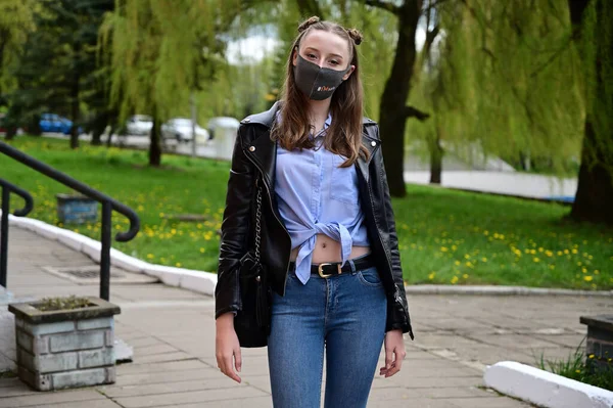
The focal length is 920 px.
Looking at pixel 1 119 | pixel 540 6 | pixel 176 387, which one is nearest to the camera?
pixel 176 387

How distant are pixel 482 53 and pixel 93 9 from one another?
39.7ft

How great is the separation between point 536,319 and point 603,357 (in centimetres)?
310

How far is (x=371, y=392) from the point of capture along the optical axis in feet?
18.2

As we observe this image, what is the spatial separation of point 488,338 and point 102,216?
11.2 ft

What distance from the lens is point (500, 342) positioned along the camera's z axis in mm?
7527

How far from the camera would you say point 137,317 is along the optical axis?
7684 mm

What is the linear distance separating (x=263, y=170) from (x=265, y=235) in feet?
0.68

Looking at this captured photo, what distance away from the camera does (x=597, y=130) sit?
13.5 m

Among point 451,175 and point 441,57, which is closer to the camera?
point 441,57

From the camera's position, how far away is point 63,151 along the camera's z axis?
1151 inches

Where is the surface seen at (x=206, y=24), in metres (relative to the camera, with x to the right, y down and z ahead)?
(-1.76, -3.18, 16.33)

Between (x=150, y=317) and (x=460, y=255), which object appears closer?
(x=150, y=317)

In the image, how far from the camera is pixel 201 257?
36.3 feet

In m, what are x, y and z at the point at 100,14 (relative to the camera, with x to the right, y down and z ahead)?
(-5.54, -5.09, 24.89)

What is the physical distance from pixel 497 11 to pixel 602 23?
8.08 ft

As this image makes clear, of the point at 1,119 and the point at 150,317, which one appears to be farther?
the point at 1,119

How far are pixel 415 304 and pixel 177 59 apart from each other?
31.4ft

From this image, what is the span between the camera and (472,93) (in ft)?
63.9

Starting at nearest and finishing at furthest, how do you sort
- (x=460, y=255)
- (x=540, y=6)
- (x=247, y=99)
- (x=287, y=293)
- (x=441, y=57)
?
(x=287, y=293), (x=460, y=255), (x=540, y=6), (x=441, y=57), (x=247, y=99)

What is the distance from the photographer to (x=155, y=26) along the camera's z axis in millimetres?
18859

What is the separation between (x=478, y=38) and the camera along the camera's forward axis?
56.2ft

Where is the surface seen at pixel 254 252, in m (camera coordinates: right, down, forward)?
(-0.16, 0.15, 2.94)
